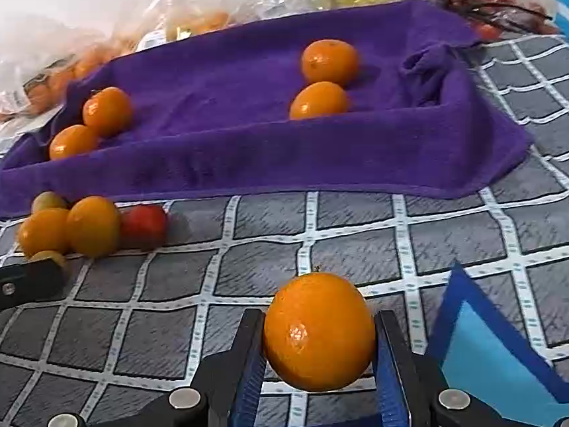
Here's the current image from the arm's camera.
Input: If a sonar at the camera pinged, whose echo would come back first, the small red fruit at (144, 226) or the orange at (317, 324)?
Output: the orange
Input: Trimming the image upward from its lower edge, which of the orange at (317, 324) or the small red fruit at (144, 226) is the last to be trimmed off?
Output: the small red fruit
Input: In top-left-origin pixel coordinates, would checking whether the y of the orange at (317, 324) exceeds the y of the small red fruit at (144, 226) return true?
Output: yes
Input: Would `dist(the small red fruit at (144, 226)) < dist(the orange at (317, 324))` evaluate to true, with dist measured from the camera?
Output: no
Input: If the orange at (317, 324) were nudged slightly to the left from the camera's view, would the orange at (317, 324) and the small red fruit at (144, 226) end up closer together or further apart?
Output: closer together
